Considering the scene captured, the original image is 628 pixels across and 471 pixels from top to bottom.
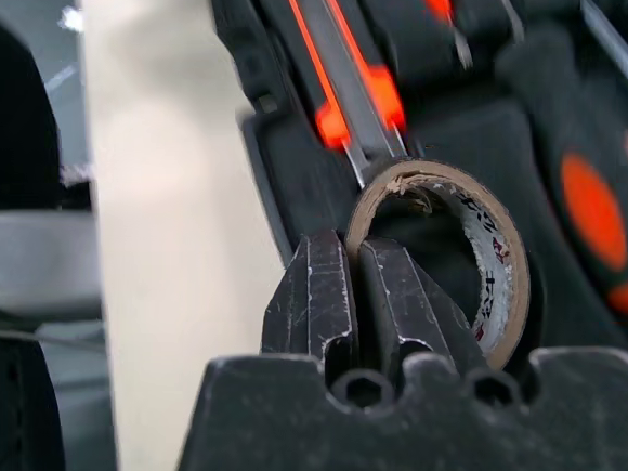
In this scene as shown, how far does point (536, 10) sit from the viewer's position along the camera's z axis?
140 millimetres

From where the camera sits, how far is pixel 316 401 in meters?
0.056

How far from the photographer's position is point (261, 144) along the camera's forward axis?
13.4cm

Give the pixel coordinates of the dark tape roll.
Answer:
(494, 272)

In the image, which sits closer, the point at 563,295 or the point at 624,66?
the point at 563,295

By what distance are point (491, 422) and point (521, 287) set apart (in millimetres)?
65

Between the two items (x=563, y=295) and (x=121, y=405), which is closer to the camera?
(x=563, y=295)

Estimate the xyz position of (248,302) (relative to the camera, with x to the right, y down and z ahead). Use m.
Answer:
(-0.022, 0.022, 0.142)

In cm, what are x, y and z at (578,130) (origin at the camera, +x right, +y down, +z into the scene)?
(7.8, -3.1, 12.4)

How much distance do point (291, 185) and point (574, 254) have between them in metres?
0.080

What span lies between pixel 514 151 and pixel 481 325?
0.169 feet

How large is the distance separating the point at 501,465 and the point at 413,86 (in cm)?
12.2

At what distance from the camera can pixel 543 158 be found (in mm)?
123

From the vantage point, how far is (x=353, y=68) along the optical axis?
137 millimetres

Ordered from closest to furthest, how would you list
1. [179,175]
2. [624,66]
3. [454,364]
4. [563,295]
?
[454,364]
[563,295]
[624,66]
[179,175]

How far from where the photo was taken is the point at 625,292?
108 mm

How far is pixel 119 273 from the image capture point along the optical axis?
154 mm

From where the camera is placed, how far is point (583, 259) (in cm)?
11.2
